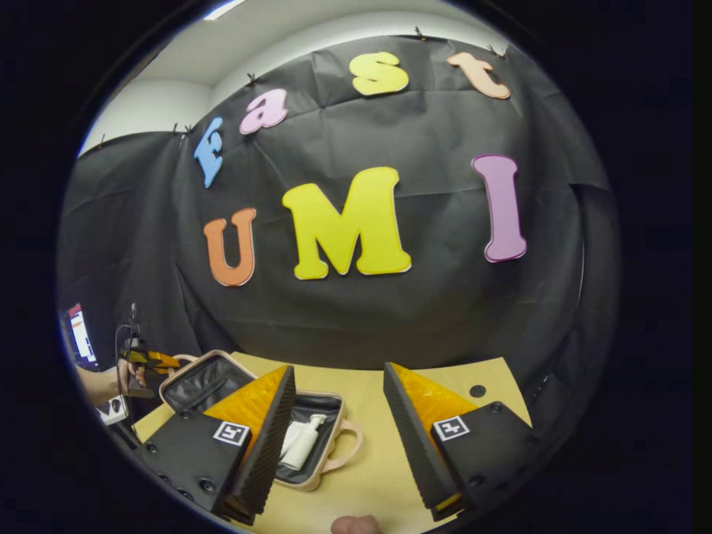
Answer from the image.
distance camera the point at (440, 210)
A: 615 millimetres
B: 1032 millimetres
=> A
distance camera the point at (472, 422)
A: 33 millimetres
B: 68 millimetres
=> B
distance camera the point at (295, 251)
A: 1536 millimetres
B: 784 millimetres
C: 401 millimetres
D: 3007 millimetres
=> B
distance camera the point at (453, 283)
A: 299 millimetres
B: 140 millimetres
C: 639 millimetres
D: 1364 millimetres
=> C
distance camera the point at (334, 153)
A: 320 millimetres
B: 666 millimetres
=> B
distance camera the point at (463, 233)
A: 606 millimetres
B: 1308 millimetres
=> A
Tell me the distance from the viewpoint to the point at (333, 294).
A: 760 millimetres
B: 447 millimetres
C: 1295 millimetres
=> A
